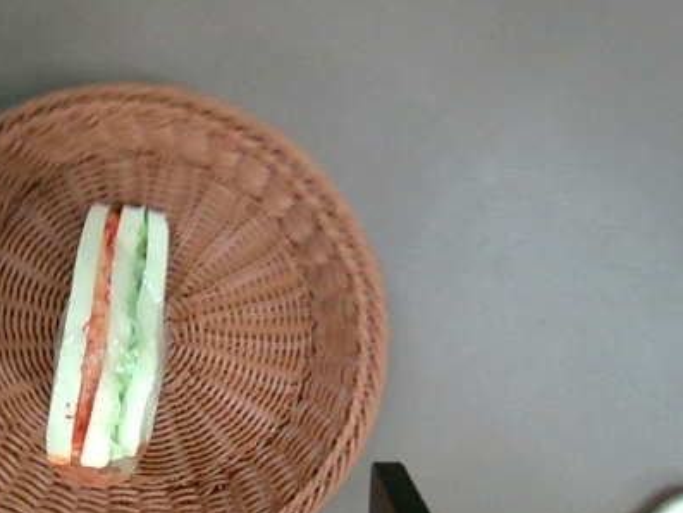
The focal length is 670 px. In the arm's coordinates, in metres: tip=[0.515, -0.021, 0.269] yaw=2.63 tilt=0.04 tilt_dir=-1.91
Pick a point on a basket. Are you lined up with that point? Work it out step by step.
Basket: at (277, 305)
Going straight down, the gripper lands at: (242, 289)
Offset right in the image ~ 0.022 m
Offset up in the image ~ -0.011 m
Image right, in the arm's axes = (cos(yaw), sin(yaw)) = (cos(2.63), sin(2.63)) = (-0.872, 0.490)
Image up, in the arm's axes = (-sin(yaw), cos(yaw)) = (-0.490, -0.872)
Move = offset right * image right + offset up * image up = 0.022 * (-0.872, 0.490) + (-0.011) * (-0.490, -0.872) = (-0.014, 0.020) m
Goal = tip + move = (0.515, -0.021) + (-0.014, 0.020) = (0.501, -0.001) m
Distance to move = sqrt((-0.014)**2 + 0.020**2) = 0.024 m
Lined up (within 0.02 m)? 0.024 >= 0.02, so no
